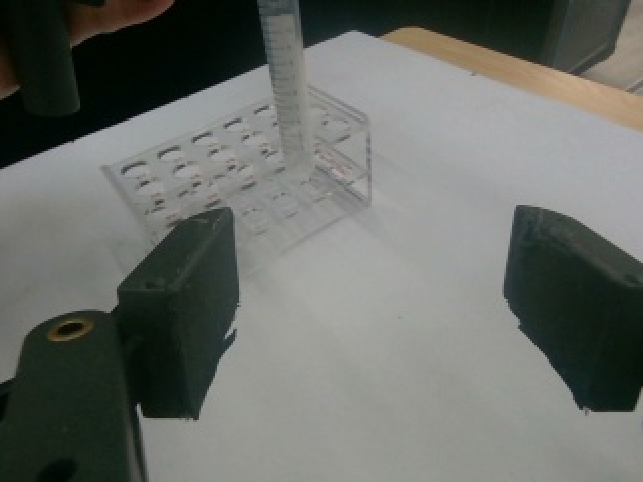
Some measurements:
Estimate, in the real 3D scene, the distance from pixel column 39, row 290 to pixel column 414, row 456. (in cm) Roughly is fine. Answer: 27 centimetres
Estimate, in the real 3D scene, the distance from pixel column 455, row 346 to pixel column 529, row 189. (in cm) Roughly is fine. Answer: 15 centimetres
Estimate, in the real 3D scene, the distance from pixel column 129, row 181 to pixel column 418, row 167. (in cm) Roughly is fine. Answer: 22 centimetres
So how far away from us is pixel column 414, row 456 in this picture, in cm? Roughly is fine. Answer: 20 centimetres
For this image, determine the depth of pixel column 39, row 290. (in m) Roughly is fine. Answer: 0.31 metres
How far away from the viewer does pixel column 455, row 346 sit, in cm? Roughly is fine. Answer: 24 centimetres
